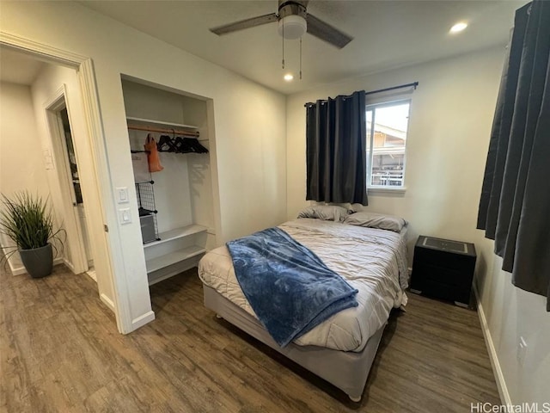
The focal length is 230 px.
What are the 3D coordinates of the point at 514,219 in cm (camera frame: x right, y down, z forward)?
(105, 6, 99)

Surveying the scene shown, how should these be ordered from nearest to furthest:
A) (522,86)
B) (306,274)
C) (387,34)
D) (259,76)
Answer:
(522,86)
(306,274)
(387,34)
(259,76)

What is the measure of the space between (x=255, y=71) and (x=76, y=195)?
9.63 feet

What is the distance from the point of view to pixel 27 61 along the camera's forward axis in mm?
2396

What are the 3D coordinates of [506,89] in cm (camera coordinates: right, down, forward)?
(126, -63, 124)

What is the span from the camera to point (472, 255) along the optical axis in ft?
7.37

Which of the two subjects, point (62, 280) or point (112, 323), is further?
point (62, 280)

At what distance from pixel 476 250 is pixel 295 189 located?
8.13 feet

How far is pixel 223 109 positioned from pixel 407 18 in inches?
77.3

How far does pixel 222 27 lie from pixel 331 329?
80.3 inches

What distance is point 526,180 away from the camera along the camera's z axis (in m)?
0.94

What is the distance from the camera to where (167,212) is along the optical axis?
3.05m

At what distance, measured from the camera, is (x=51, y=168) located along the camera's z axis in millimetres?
3055

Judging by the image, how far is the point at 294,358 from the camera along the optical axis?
156 centimetres

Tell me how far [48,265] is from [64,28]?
10.0 ft

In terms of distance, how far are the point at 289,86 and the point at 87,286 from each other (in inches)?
150

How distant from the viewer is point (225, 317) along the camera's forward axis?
202cm

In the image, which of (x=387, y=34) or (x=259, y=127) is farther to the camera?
(x=259, y=127)

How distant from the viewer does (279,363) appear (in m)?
1.74

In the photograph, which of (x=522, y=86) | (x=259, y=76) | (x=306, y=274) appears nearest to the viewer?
(x=522, y=86)

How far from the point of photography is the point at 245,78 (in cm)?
299

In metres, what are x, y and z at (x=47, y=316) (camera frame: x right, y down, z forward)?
(-2.31, 1.12, 2.31)

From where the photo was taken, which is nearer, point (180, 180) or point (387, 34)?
point (387, 34)
